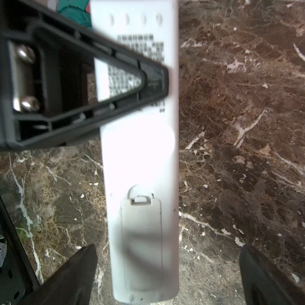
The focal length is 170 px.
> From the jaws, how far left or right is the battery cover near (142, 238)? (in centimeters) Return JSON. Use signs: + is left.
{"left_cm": 1.4}
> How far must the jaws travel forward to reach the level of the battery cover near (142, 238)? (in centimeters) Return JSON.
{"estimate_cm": 1.5}
